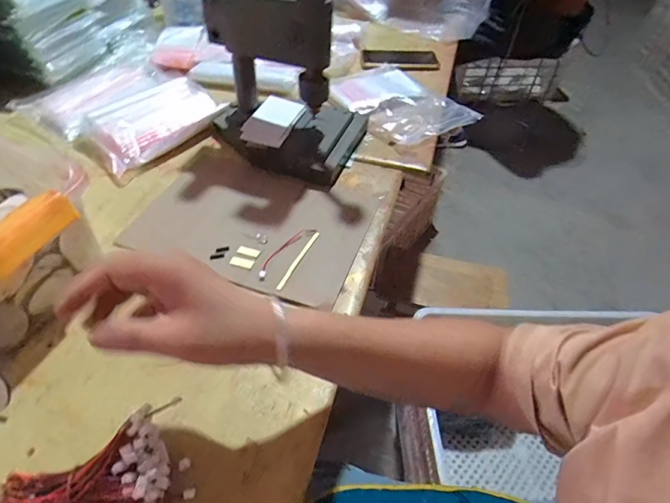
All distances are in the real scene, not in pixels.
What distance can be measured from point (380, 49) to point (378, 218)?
0.59 metres

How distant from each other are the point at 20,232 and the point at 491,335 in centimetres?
40.3

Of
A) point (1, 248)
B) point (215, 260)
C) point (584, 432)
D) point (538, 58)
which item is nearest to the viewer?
point (584, 432)

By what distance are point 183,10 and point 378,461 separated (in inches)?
46.45

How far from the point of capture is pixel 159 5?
0.97m

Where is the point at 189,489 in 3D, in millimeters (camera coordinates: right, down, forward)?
(-116, 190, 352)

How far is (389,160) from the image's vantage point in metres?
0.69

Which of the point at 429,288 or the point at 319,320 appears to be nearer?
the point at 319,320

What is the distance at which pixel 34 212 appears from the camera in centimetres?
37.4

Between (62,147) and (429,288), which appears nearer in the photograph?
(62,147)

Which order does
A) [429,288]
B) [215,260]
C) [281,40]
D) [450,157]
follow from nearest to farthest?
1. [215,260]
2. [281,40]
3. [429,288]
4. [450,157]

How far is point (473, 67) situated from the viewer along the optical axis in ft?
7.27

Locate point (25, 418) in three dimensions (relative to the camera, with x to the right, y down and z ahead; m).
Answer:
(-0.273, 0.147, 0.389)

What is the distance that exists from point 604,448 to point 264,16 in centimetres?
57.0

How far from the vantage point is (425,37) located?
3.372 ft

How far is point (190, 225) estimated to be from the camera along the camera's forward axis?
569mm

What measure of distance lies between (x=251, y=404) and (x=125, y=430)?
0.11 m

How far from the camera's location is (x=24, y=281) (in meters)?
0.41

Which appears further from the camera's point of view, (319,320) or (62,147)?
(62,147)

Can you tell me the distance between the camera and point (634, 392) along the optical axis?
0.857 ft

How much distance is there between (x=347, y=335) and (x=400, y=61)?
757 mm

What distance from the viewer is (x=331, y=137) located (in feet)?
2.15

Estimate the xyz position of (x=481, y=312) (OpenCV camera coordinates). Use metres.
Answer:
(0.349, 0.146, 1.052)
